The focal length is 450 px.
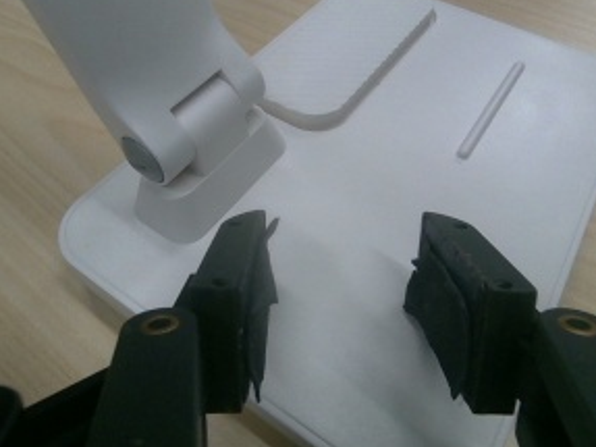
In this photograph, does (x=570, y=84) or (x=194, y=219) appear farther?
(x=570, y=84)

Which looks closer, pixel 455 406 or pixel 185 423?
pixel 185 423

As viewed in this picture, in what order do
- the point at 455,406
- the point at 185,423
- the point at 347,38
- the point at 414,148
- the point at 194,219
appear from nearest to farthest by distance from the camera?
the point at 185,423 → the point at 455,406 → the point at 194,219 → the point at 414,148 → the point at 347,38

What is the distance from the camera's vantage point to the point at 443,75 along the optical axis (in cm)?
15.9

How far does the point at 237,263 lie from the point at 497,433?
66 mm

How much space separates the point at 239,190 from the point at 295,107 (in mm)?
36

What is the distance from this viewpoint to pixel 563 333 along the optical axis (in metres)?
0.062

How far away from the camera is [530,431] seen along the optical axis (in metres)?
0.065

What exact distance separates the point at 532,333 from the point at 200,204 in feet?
0.271

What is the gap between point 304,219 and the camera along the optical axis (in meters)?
0.126

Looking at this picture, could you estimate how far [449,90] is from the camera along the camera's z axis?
155 mm

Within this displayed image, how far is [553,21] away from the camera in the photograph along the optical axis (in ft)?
0.684

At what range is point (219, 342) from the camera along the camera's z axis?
7.0cm

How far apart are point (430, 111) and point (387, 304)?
7.2 centimetres

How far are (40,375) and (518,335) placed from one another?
0.375 ft

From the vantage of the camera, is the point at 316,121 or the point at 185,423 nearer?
the point at 185,423

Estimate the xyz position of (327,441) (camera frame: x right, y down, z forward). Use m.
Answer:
(0.006, 0.046, 0.094)

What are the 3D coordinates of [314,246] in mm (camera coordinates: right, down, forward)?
(5, 6, 121)

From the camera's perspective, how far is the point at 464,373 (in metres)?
0.073

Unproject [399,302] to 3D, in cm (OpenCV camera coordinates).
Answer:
(2.5, 2.0, 11.1)

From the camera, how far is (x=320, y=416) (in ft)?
0.319

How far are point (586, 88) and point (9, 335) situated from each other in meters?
0.200

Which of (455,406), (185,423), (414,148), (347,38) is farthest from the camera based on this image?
(347,38)
